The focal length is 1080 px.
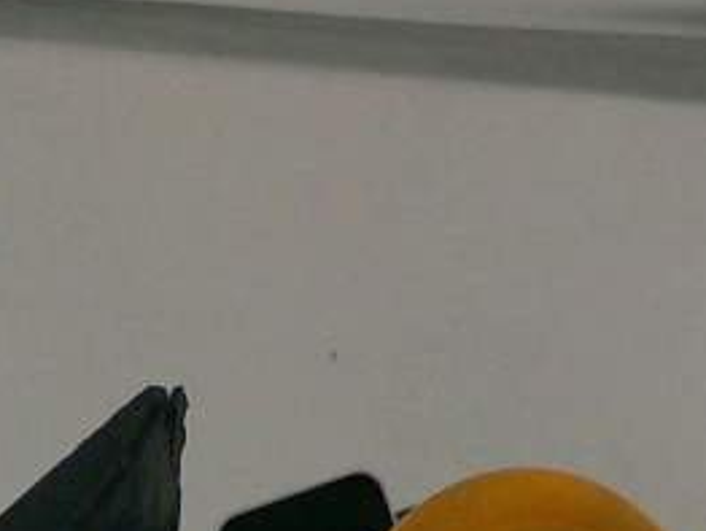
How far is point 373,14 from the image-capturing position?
92.4cm

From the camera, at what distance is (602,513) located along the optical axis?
3.86 inches

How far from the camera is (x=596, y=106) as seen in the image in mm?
891

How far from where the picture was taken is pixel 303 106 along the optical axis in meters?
0.915

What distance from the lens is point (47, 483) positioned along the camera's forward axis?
89mm

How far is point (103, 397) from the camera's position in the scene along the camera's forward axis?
2.911ft

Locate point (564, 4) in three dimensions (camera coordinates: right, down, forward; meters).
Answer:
(0.177, -0.219, 0.870)

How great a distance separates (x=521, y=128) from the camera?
0.894 m

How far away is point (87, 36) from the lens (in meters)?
0.946

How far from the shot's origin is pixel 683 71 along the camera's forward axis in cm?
89.0

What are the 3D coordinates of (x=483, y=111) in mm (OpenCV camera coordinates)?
(111, -131, 899)

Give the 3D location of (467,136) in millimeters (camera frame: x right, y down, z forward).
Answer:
(97, -109, 896)
